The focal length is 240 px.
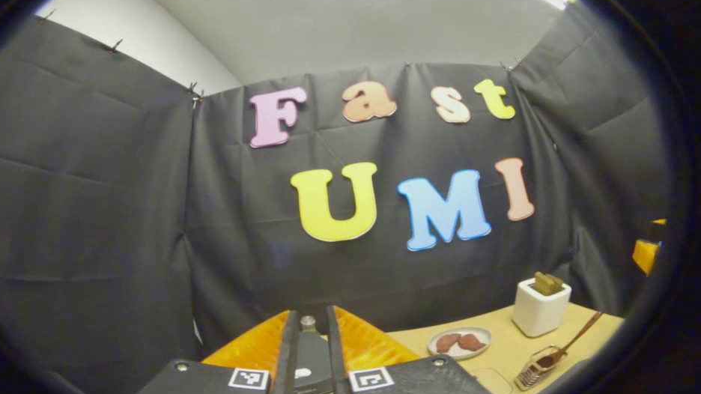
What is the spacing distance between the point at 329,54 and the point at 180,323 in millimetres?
3184

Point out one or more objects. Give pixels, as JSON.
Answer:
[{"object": "white chopstick holder", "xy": [541, 307]}, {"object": "table", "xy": [499, 367]}, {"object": "rice cooker", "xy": [310, 374]}, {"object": "wooden spoon", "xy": [569, 342]}, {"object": "small wire basket", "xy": [535, 367]}, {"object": "small bottle", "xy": [306, 323]}]

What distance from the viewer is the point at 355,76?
1.11 m

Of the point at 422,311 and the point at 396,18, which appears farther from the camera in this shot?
the point at 396,18

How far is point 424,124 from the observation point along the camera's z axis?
40.19 inches

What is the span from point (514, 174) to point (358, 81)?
93.3cm

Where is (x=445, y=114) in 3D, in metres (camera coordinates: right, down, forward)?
(0.475, -0.436, 1.028)

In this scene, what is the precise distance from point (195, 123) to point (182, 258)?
32.16 inches

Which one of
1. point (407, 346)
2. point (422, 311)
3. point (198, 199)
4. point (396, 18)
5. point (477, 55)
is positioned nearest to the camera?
point (407, 346)

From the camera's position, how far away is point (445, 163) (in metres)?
0.97

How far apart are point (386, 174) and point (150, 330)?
3.937 ft

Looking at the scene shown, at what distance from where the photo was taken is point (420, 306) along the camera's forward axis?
33.49 inches

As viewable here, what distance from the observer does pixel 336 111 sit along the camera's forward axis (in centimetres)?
104.9

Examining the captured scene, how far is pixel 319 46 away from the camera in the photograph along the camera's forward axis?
2279 mm

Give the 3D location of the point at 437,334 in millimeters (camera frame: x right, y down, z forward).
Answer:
(318, 523, 649)

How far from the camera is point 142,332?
48.2 centimetres

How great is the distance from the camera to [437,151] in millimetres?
986
